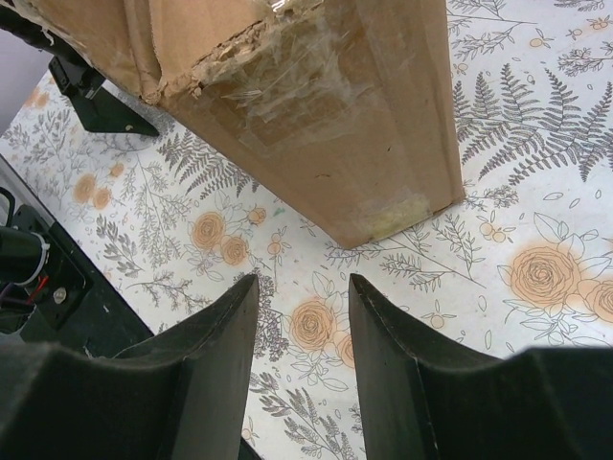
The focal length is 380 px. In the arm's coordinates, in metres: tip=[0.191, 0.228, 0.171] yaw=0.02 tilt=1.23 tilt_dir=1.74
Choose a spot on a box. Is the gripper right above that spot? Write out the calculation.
Box: at (322, 95)
Spot straight below the gripper: (388, 321)
Error right in the image ≈ 0.018 m (as if seen from straight overhead; perspective puts the point's pixel left of the landing spot)
Error up in the image ≈ 0.066 m
Image right, in the arm's axes = (cos(yaw), sin(yaw)) = (cos(0.02), sin(0.02)) = (1.000, 0.020)
Image up, in the arm's axes = (-sin(yaw), cos(yaw)) = (-0.020, 1.000)
Move = error right * image right + error up * image up = 0.018 * (1.000, 0.020) + 0.066 * (-0.020, 1.000) = (0.017, 0.066) m
Target = tip + move = (0.191, 0.228) + (0.017, 0.066) = (0.208, 0.294) m
Length of the move = sqrt(0.017^2 + 0.066^2) = 0.068 m
Lined up (within 0.02 m)? 0.068 >= 0.02, so no
